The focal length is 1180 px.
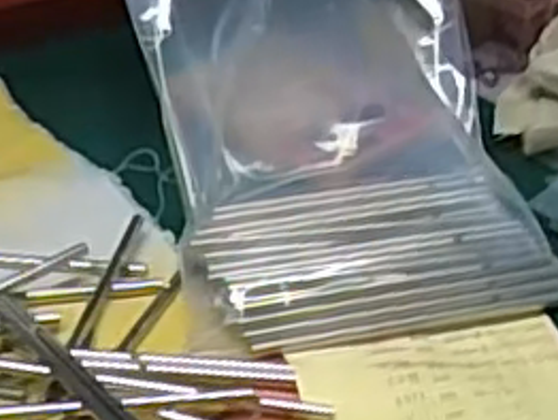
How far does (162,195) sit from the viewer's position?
47.7 cm

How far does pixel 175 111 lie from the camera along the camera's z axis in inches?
19.32

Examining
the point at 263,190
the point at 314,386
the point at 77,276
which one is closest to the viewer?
the point at 314,386

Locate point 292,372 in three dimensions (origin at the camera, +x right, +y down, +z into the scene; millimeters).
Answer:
(5, 55, 401)

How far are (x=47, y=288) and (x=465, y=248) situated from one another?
0.514ft

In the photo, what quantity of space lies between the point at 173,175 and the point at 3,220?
0.070 metres

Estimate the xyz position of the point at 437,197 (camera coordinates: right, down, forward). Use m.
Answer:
(0.063, -0.005, 0.471)

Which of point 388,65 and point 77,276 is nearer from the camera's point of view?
point 77,276

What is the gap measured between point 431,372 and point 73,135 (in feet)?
0.696

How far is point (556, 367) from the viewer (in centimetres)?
41.3

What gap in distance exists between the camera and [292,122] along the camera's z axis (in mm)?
505

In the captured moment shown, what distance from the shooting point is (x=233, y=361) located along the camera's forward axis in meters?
0.405

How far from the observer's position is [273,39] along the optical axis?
1.690ft

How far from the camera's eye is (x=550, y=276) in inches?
17.31

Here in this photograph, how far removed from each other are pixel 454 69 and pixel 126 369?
21.0 centimetres

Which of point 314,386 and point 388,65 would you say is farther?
point 388,65

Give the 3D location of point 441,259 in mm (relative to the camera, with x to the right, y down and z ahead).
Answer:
(60, 18, 437)

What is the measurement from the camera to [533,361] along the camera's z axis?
41.5 cm

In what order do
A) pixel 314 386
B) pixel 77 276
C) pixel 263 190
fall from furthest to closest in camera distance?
pixel 263 190 > pixel 77 276 > pixel 314 386

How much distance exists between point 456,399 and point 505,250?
0.229 ft

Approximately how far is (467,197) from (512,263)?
42mm

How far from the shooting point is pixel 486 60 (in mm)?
592
